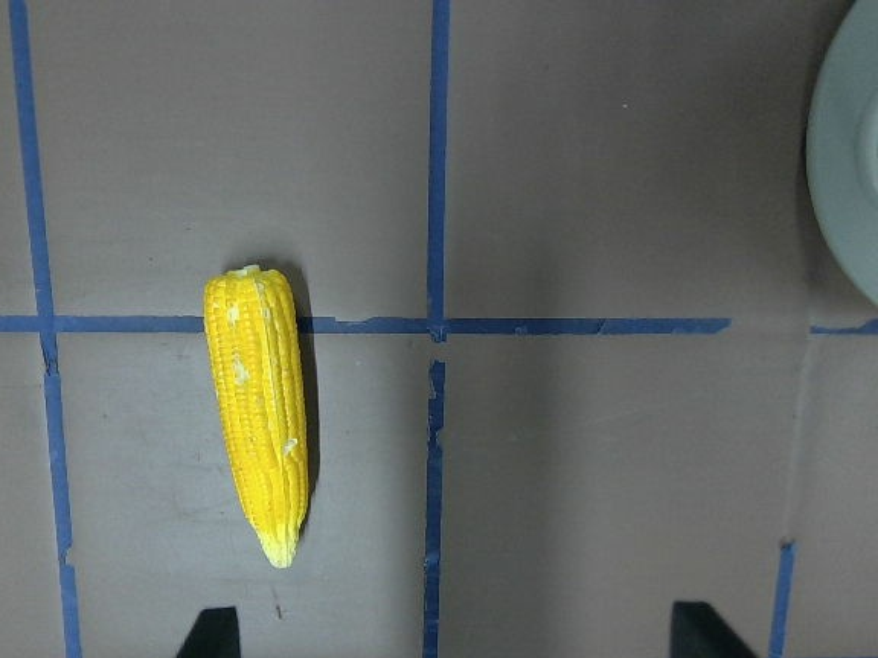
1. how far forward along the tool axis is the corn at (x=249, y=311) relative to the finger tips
0.231 meters
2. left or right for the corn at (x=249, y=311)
left
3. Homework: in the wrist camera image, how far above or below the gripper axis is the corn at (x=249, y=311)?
0.063 meters up
